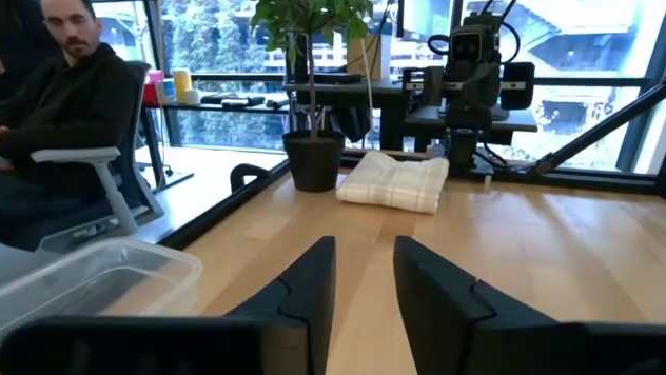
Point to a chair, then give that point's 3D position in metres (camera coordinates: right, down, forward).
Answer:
[101,178], at (-0.869, -0.034, 1.275)

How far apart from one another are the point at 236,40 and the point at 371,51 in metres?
2.19

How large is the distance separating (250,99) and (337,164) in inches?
62.05

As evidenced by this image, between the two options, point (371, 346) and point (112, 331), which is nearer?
point (112, 331)

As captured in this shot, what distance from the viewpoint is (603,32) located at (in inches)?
93.52

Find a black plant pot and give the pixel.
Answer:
(313, 161)

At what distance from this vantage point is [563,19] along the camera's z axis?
7.878 feet

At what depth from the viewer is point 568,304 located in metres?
0.35

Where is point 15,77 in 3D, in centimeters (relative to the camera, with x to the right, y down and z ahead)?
(-161.9, -56.1, 173.8)

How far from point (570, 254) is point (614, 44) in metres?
2.79

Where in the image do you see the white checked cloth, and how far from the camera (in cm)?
(395, 181), 57.7 cm

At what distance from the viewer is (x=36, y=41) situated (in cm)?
173.2

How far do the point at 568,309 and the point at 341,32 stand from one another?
1.677 ft

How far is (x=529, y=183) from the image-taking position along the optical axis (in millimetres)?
673

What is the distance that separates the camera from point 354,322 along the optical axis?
0.33 metres

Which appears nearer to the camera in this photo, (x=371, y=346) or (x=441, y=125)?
(x=371, y=346)

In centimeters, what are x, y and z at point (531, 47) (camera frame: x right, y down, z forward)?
(147.3, -103.6, 251.1)

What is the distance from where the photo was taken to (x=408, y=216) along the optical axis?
54.9 cm

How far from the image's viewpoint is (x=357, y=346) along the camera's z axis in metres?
0.30

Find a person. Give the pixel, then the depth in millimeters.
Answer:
[80,95], 1359 millimeters

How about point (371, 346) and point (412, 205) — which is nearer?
point (371, 346)
